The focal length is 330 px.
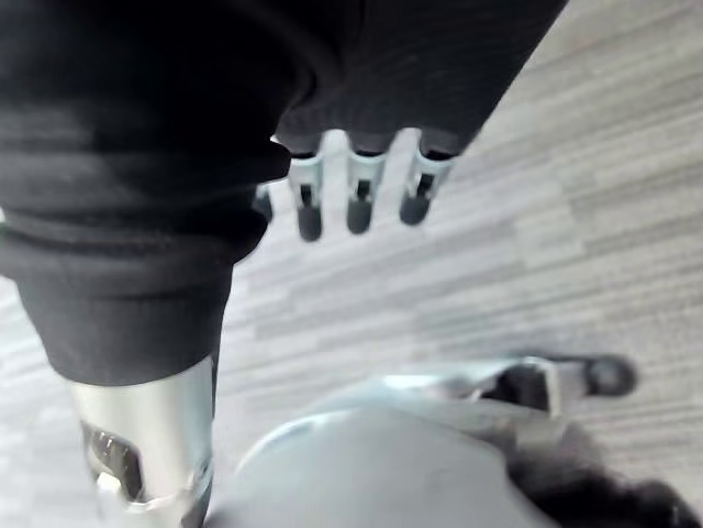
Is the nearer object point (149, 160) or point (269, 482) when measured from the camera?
point (149, 160)

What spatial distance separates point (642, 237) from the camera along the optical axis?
451 mm

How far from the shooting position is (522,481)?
0.200 metres

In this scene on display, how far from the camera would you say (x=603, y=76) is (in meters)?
0.507

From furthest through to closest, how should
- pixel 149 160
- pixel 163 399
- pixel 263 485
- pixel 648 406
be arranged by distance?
1. pixel 648 406
2. pixel 263 485
3. pixel 163 399
4. pixel 149 160

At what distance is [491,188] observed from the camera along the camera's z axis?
1.746ft

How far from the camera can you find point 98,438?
0.065m

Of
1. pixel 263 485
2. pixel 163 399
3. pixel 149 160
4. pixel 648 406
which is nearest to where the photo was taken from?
pixel 149 160

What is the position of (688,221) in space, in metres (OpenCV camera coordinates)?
(0.458, -0.072, 0.436)

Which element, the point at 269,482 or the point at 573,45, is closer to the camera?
the point at 269,482

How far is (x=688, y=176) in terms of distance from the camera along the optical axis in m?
0.445

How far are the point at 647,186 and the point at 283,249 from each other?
1.912 feet

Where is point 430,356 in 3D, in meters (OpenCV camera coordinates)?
(0.132, 0.126, 0.514)

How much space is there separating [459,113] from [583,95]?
595 millimetres

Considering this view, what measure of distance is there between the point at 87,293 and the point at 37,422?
1.121m

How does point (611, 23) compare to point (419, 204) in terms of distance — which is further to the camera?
point (611, 23)

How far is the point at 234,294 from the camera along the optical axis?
679 mm

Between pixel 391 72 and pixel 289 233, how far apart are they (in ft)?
2.003

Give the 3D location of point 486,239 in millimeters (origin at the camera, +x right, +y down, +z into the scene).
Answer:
(221, -57, 520)

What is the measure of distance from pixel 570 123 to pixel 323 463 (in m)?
0.592

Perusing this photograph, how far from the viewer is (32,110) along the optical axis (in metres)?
0.036

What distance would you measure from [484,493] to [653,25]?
72.1 centimetres

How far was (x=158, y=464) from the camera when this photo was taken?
0.234ft
